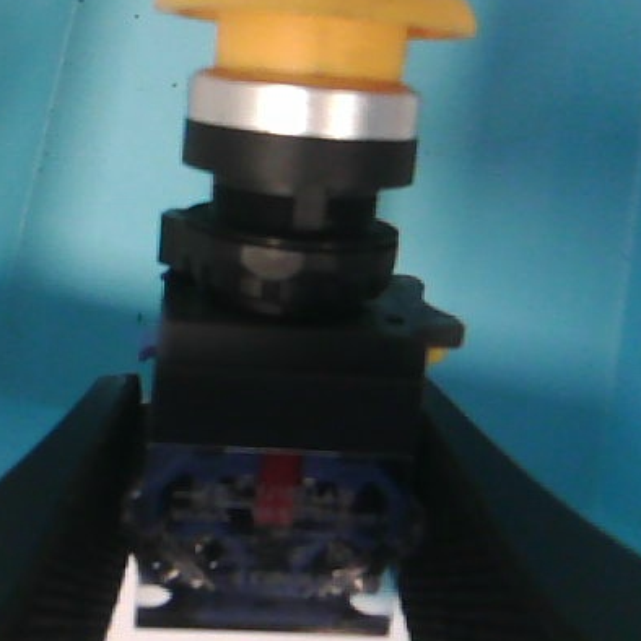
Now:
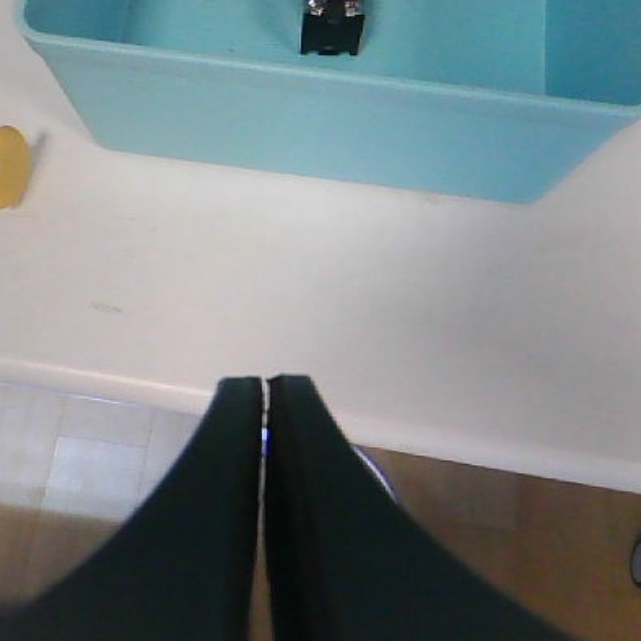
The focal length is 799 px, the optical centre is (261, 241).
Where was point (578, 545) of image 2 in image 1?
hidden
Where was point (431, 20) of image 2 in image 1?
[464, 223]
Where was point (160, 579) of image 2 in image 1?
on the gripper
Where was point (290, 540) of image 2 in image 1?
on the gripper
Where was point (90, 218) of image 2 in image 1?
out of view
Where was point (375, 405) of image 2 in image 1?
out of view
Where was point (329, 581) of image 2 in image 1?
on the gripper
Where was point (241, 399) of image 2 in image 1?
on the gripper
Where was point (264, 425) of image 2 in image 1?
on the gripper
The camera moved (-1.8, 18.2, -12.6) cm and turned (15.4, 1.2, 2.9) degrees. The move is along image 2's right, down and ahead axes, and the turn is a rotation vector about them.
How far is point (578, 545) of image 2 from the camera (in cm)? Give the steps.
Same point in image 1: hidden, so can't triangulate
Depth by eye ≈ 108.3 cm
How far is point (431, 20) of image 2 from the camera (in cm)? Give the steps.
Same point in image 1: (464, 223)
Lens distortion: small
With the camera's turn undone = (464, 223) rotated by (-15.4, -1.2, -2.9) degrees = (456, 431)
Shift in y = 431 − 20 = 411 px
Pixels from centre = 431 − 241 = 190 px
Depth = (focal length × move down − pixels from centre × move ahead) ÷ shift = (799 × 18.2 − 190 × (-12.6)) ÷ 411 = (14541.8 − (-2394)) ÷ 411 = 16935.8 ÷ 411 = 41.2 cm
